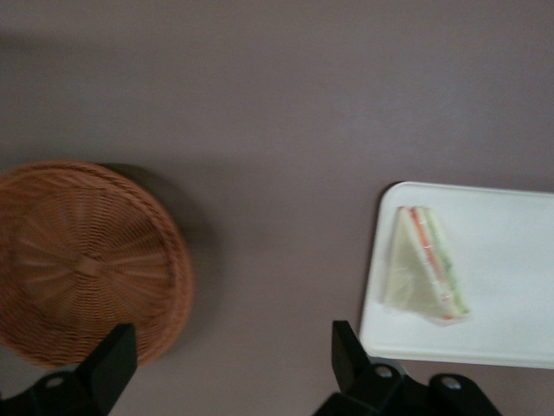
the basket at (82, 260) depth value:
457 millimeters
depth to the tray at (510, 260):
472 millimeters
lens-to-pixel (67, 259) distance:
456 millimeters
far object pixel (301, 130) vs pixel (355, 356):
Pixel (301, 130)
pixel (349, 22) distance to camera:
403 millimeters
the basket at (82, 260) → the tray at (510, 260) length:
596 millimeters
